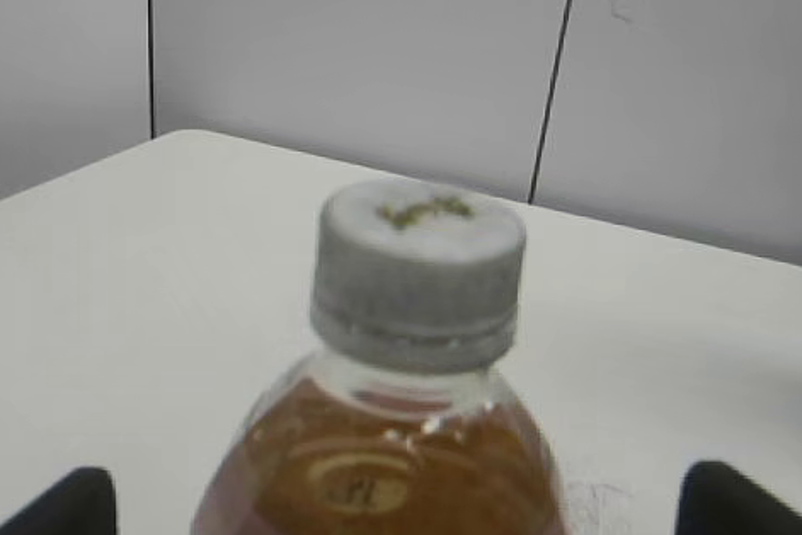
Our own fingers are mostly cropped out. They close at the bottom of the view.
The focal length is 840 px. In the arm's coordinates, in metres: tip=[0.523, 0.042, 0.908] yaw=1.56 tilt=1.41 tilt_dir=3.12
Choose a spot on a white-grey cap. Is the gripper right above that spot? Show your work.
White-grey cap: at (419, 259)
Going straight down, the gripper lands at: (398, 526)
Offset right in the image ≈ -0.001 m
Offset up in the image ≈ 0.010 m
Image right, in the arm's axes = (cos(yaw), sin(yaw)) = (cos(1.56), sin(1.56)) = (0.011, 1.000)
Image up, in the arm's axes = (-sin(yaw), cos(yaw)) = (-1.000, 0.011)
Move = offset right × image right + offset up × image up = -0.001 × (0.011, 1.000) + 0.010 × (-1.000, 0.011) = (-0.010, -0.001) m
New position = tip + move = (0.523, 0.042) + (-0.010, -0.001) = (0.513, 0.041) m
Distance to move = √((-0.010)² + (-0.001)²) = 0.010 m
Lined up (within 0.02 m)? 0.010 < 0.02, so yes
